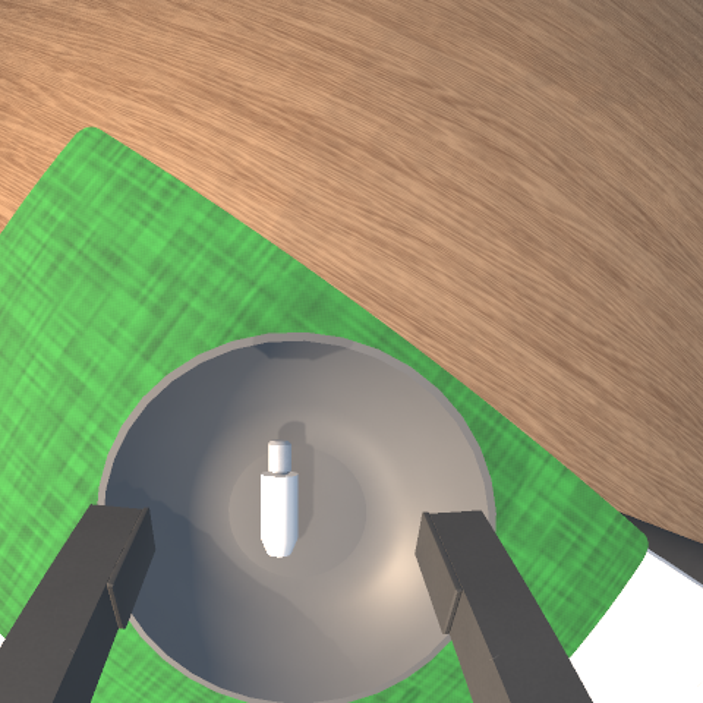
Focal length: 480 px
(1) Should you shift left or right to be lined up with the bowl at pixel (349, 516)?
A) left
B) right
Solution: B
(2) how much further forward from fingertips to the plug
A) 11.7 centimetres
B) 6.7 centimetres
Solution: B
(3) In the direction the gripper is pointing, how far off is the bowl?
A) 55.1 centimetres
B) 7.6 centimetres
C) 14.8 centimetres
D) 28.5 centimetres
Solution: B
(4) How far does the hand have to reach forward to get level with the spot at pixel (41, 516)?
A) 32.1 centimetres
B) 13.2 centimetres
C) 20.6 centimetres
D) 8.5 centimetres
Solution: D
(5) The spot at pixel (41, 516): left or right of the hand?
A) right
B) left
Solution: B
(6) Still short of the spot at pixel (418, 665) after the jaws advance 3.9 centimetres straight ahead?
A) No
B) Yes
Solution: A
